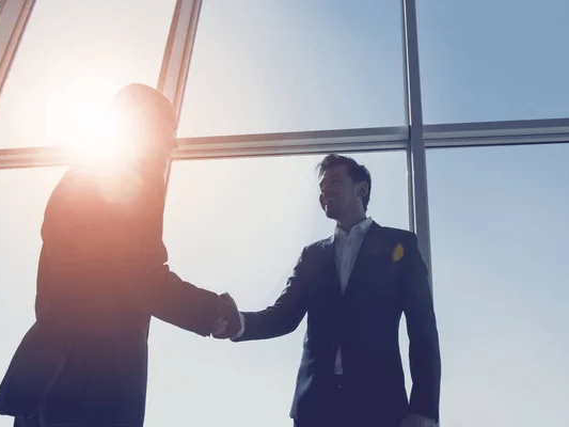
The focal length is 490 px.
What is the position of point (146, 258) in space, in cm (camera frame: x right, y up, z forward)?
(-35, -11, 125)

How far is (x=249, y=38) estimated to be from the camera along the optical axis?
2405 millimetres

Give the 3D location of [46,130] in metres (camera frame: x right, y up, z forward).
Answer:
(-1.13, 0.39, 2.36)

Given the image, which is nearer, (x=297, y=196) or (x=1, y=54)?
(x=297, y=196)

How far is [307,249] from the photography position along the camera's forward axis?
5.57 feet

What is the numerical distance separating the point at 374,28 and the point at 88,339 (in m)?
1.84

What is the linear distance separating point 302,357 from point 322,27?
156 cm

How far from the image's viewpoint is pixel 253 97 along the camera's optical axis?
225cm

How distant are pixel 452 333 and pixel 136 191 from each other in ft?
3.69

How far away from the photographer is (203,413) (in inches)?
66.0

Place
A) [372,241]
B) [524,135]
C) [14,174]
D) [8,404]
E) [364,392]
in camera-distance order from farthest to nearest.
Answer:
1. [14,174]
2. [524,135]
3. [372,241]
4. [364,392]
5. [8,404]

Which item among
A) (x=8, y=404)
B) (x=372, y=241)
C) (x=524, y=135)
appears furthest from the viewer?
(x=524, y=135)

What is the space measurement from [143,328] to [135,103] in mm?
628

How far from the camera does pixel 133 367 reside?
111 cm

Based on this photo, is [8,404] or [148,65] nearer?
[8,404]

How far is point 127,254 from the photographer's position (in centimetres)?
121

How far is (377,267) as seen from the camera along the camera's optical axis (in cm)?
150

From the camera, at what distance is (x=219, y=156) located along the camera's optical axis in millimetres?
2205

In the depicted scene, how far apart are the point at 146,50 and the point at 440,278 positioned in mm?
1792

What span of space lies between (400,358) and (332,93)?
1221mm

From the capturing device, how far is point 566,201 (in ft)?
5.99

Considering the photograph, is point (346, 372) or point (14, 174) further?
point (14, 174)

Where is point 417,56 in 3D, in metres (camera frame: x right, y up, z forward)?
(0.57, 0.68, 2.10)
